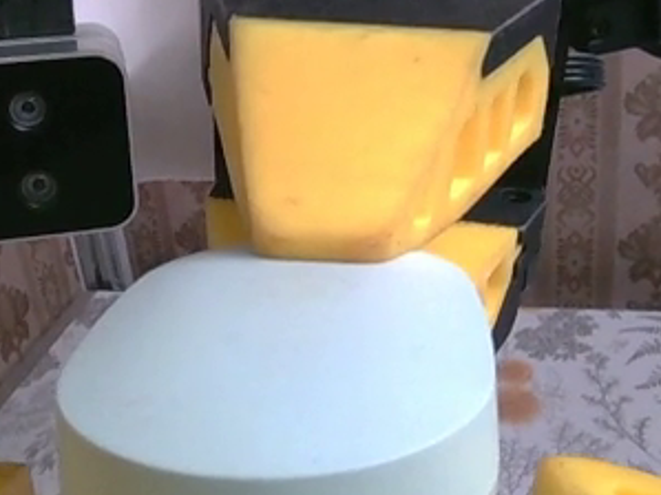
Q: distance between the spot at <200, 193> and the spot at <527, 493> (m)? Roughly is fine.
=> 0.43 metres
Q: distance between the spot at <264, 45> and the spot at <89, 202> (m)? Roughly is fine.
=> 0.08 metres
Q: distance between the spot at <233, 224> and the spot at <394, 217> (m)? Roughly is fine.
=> 0.06 metres
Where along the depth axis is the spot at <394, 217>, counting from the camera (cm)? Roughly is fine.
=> 10 centimetres
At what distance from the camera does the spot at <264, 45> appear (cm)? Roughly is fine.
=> 11 centimetres
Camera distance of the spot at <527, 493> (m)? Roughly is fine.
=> 0.57 metres
